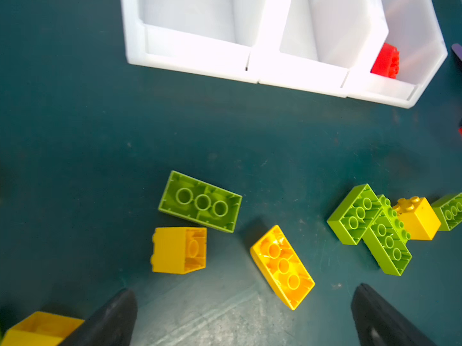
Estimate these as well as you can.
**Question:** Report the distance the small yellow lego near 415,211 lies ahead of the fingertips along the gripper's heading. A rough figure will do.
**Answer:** ~6 in

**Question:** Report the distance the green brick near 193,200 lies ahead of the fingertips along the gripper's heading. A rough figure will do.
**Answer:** ~4 in

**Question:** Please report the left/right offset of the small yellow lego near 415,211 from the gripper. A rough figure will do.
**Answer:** 8 in right

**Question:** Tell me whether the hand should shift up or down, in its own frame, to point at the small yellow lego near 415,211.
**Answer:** down

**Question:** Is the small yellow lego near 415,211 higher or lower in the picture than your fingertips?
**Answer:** higher

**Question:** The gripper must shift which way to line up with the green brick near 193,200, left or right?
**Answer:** left

